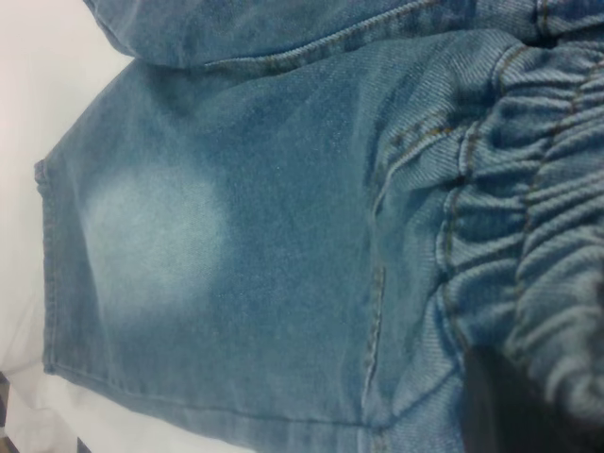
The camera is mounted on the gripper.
### The spot at (21, 197) and the spot at (81, 393): which one is nearer to the camera?
the spot at (81, 393)

### The spot at (133, 28) and the spot at (28, 32): which one is nearer to the camera?
the spot at (133, 28)

